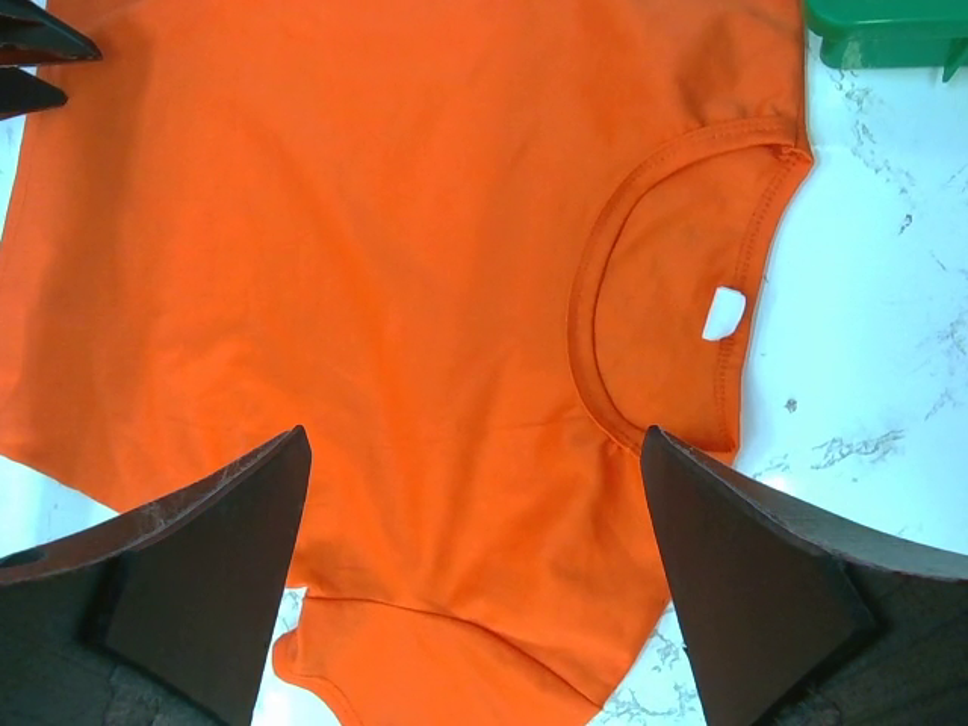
Operator: Turning the photo upside down by spinning it 180 degrees, on which side would the green tray seen at <868, 34> appear, left or right?
Robot: left
Operator: Would the small white tag seen at <728, 309> have to move rightward in the picture to reach its centre?
Robot: no
